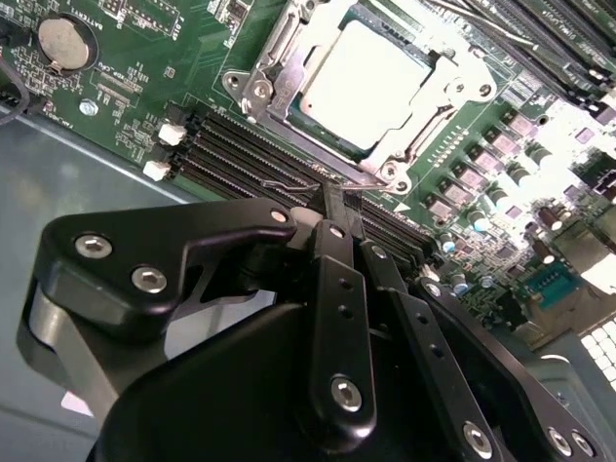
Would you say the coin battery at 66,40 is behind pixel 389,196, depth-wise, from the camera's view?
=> no
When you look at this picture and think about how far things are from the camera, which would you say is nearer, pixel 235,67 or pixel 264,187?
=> Comparing how far pixel 235,67 and pixel 264,187 are from the camera, the nearer is pixel 235,67.
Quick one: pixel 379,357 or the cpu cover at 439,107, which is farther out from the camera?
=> Between the cpu cover at 439,107 and pixel 379,357, the object deeper in the scene is the cpu cover at 439,107.
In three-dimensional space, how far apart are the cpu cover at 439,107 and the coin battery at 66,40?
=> distance from the cpu cover at 439,107 to the coin battery at 66,40 is roughly 15.8 cm
